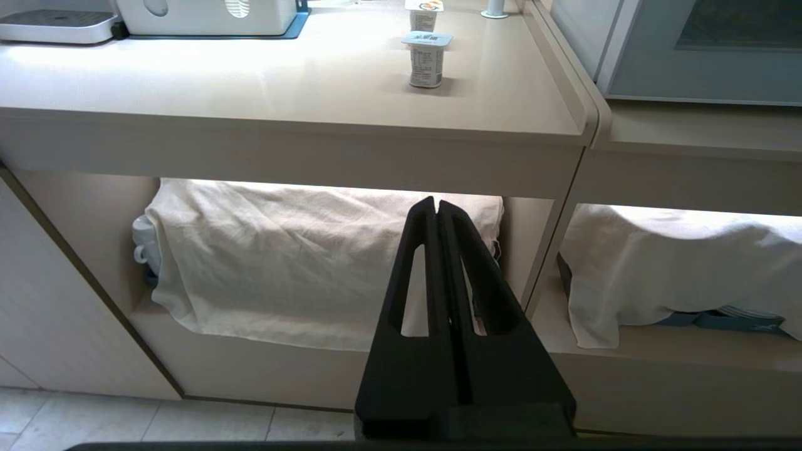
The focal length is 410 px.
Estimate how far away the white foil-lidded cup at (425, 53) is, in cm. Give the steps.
Actual size: about 7.2 cm
Opposite edges: (421, 87), (428, 32)
Size in pixels = sqrt((428 - 421)^2 + (87 - 32)^2) = 55 px
Distance from the camera = focal length * actual size / size in pixels = 410 * 7.2 / 55 = 53.7 cm
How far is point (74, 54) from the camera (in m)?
0.65
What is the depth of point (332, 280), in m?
0.83
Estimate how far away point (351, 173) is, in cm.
54.5
